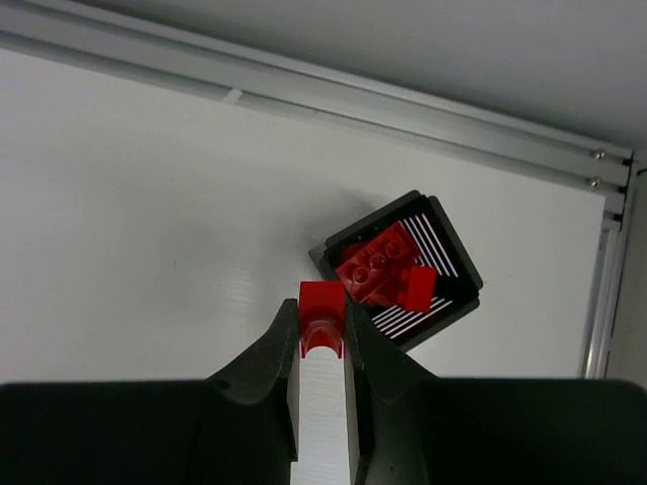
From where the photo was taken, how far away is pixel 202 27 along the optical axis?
14.04 inches

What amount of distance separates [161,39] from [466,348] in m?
0.393

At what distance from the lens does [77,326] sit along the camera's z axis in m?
0.319

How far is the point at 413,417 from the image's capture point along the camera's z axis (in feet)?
0.136

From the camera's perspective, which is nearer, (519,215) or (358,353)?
(358,353)

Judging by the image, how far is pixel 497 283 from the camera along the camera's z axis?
372 millimetres

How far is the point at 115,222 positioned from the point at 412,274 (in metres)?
0.242

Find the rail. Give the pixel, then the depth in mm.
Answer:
(304, 85), 367 mm

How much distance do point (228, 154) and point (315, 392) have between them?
8.64 inches

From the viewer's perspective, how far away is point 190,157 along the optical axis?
33.5 cm

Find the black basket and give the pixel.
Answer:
(437, 241)

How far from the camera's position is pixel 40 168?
31.7cm

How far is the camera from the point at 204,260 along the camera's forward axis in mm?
335

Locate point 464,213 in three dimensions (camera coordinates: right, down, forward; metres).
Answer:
(0.124, -0.031, 0.369)

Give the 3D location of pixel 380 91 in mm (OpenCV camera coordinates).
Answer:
(47, -149, 377)

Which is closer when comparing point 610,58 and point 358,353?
point 358,353

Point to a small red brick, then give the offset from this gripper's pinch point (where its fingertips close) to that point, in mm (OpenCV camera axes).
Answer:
(321, 304), offset (0, -3, -16)

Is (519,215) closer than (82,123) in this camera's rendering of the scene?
No

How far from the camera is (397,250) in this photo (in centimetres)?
30.6

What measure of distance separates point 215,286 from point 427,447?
31.8 cm
